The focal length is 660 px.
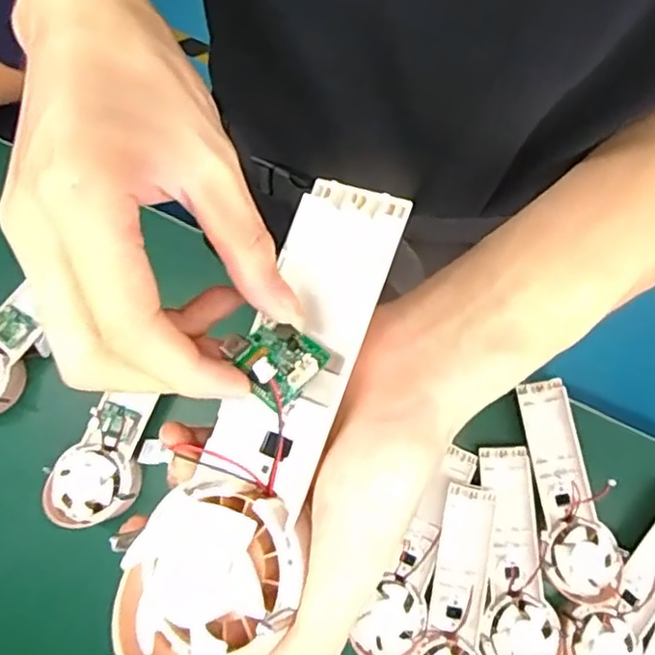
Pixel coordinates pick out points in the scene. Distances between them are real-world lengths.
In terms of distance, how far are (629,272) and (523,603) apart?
369 millimetres

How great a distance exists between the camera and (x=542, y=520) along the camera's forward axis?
0.552 m

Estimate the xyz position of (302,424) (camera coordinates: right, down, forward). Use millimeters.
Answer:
(-8, 33, 234)

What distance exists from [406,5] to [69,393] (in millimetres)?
505

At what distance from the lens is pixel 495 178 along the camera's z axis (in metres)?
0.318

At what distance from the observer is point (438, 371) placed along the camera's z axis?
230 mm

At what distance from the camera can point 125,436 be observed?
56.7 cm

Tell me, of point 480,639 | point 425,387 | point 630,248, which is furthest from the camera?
point 480,639

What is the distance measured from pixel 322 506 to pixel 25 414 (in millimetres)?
486

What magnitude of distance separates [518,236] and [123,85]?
158mm

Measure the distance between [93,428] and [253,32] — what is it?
14.94 inches

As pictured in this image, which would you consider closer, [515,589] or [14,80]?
[515,589]

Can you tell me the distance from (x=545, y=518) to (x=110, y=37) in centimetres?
49.7

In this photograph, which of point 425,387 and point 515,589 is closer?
point 425,387

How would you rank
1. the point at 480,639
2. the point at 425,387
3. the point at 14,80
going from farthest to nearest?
the point at 14,80
the point at 480,639
the point at 425,387

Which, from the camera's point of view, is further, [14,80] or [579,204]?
[14,80]

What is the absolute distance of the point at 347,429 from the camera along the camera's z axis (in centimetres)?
22.8

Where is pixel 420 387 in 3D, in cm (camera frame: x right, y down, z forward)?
(3.3, 2.0, 22.8)

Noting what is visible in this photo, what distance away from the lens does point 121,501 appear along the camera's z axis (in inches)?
21.73

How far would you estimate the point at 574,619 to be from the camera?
0.535m

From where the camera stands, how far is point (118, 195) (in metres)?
0.190

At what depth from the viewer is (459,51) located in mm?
252

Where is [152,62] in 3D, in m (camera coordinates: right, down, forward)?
(-0.055, -0.085, 0.207)
